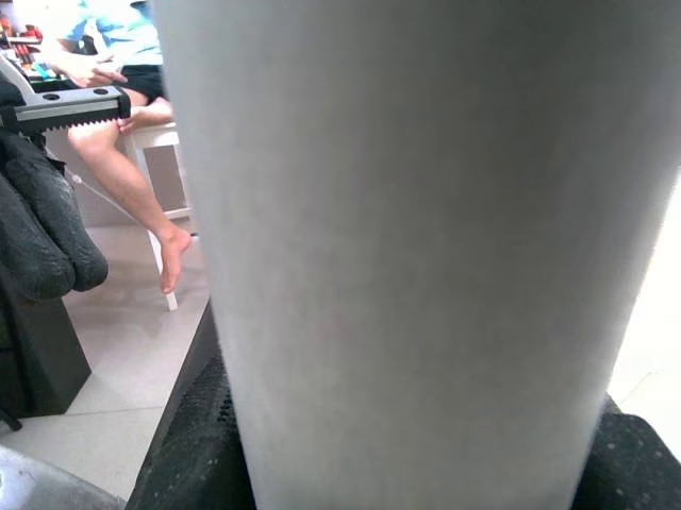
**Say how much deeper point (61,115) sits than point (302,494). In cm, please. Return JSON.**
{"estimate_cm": 13.6}

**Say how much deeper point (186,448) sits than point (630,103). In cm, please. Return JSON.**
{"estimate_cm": 2.1}

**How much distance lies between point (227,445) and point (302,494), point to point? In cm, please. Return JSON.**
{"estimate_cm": 1.2}

